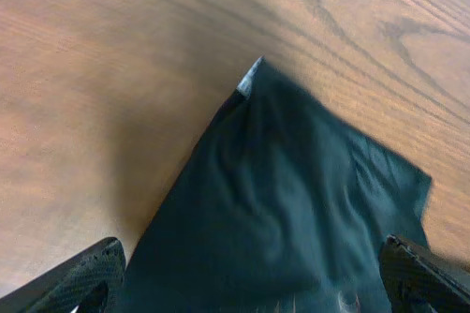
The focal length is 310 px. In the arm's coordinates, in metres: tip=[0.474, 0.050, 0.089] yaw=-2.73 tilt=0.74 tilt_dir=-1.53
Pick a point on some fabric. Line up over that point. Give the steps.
Fabric: at (291, 197)
Where the gripper would land: (200, 234)
Gap right in the picture ≈ 0.060 m
Gap up in the picture ≈ 0.023 m
Picture right, in the arm's axes = (cos(yaw), sin(yaw)) = (cos(-2.73), sin(-2.73)) = (-0.916, -0.400)
Picture up, in the arm's axes = (-sin(yaw), cos(yaw)) = (0.400, -0.916)
Move = gap right · picture right + gap up · picture up = 0.060 · (-0.916, -0.400) + 0.023 · (0.400, -0.916) = (-0.046, -0.045) m
Goal = tip + move = (0.474, 0.050) + (-0.046, -0.045) = (0.428, 0.005) m
Distance to move = √((-0.046)² + (-0.045)²) = 0.064 m
Lined up already (within 0.02 m)? 0.064 ≥ 0.02, so no
